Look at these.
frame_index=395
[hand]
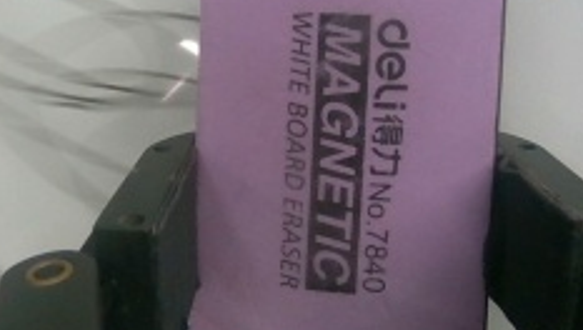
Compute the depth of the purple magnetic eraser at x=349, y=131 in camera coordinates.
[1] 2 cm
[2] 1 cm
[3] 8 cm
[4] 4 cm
[3]
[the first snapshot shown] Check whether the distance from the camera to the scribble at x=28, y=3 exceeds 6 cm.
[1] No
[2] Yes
[2]
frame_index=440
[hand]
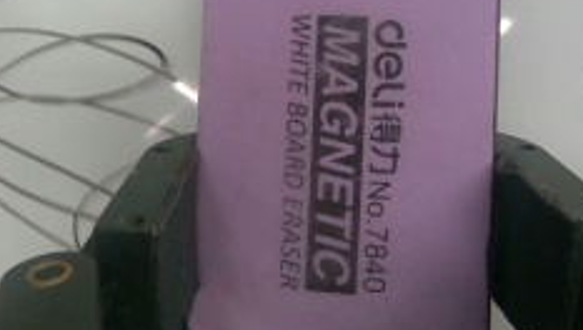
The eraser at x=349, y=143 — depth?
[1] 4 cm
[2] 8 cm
[2]
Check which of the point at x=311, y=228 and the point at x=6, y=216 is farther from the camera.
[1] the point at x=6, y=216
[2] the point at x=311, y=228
[1]
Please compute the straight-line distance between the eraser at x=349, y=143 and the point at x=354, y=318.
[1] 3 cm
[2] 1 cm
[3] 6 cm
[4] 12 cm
[1]
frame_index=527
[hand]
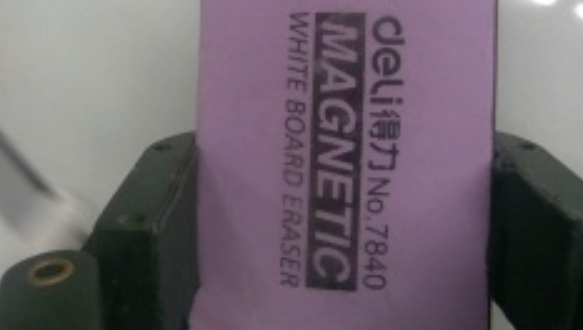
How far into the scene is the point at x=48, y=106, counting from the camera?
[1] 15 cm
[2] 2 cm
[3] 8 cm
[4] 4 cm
[1]
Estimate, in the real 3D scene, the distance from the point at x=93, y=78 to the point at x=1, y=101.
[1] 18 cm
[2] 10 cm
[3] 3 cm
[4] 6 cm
[3]
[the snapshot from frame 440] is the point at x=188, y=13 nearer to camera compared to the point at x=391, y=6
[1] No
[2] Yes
[1]
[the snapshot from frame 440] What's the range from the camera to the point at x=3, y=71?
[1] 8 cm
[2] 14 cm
[2]
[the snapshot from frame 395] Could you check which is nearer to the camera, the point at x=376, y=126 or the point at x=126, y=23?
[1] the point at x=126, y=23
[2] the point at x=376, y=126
[2]
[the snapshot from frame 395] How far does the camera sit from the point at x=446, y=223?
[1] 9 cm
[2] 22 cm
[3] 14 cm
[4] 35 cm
[1]
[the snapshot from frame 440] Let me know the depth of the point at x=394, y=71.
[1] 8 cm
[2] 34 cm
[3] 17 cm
[1]
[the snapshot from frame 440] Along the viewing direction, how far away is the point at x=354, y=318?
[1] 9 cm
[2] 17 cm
[1]
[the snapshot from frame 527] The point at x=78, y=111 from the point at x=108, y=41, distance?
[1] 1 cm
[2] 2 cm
[2]
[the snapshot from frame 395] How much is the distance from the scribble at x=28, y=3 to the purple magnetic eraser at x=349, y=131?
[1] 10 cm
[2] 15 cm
[1]
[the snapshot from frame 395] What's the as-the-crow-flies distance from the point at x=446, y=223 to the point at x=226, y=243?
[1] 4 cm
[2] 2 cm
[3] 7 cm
[1]
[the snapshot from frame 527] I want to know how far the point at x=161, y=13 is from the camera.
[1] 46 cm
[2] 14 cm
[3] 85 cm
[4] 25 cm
[2]
